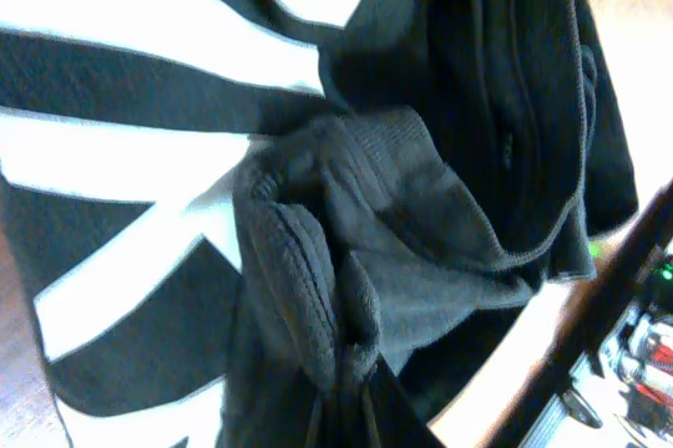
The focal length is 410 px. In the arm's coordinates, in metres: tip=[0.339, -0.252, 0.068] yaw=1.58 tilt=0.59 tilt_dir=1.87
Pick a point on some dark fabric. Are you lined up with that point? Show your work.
Dark fabric: pixel (367, 232)
Going straight down, the gripper lands at: (238, 261)
Error right in the picture ≈ 0.038 m
Error up in the picture ≈ 0.015 m
Picture right, in the arm's axes = (cos(yaw), sin(yaw)) = (cos(1.58), sin(1.58)) = (-0.009, 1.000)
Picture up, in the arm's axes = (-sin(yaw), cos(yaw)) = (-1.000, -0.009)
Move = error right × picture right + error up × picture up = 0.038 × (-0.009, 1.000) + 0.015 × (-1.000, -0.009) = (-0.015, 0.038) m
Target = tip + move = (0.339, -0.252) + (-0.015, 0.038) = (0.324, -0.214) m
Distance to move = √((-0.015)² + 0.038²) = 0.041 m
Lined up (within 0.02 m)? 0.041 ≥ 0.02, so no
